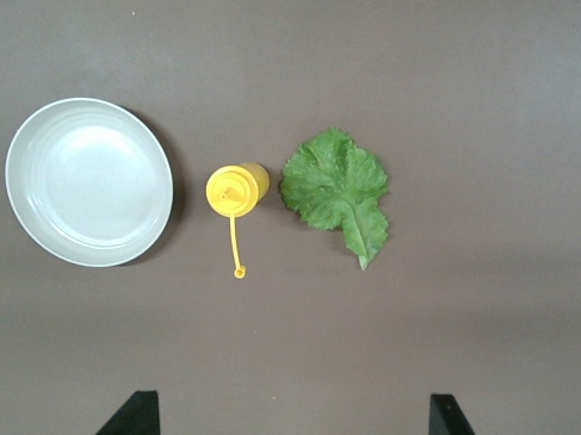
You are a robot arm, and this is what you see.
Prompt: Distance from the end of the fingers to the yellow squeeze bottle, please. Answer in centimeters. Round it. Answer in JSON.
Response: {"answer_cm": 28}

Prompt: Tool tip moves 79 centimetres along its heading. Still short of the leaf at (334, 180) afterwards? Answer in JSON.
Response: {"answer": false}

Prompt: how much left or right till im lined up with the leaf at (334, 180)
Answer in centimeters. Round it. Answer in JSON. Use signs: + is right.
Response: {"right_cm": 2}

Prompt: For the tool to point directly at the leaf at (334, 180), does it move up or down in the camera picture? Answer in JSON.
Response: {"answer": "up"}

